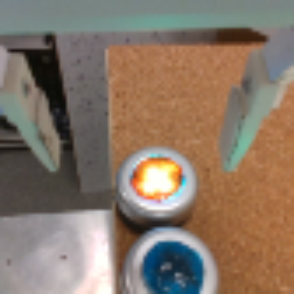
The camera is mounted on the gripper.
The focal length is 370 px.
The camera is 0.29 meters above the table.
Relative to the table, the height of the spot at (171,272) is 0.04 meters.
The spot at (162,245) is 0.04 meters above the table.
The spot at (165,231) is 0.04 meters above the table.
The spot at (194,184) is 0.04 meters above the table.
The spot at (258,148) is 0.00 meters above the table.
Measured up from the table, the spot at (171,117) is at 0.00 meters.
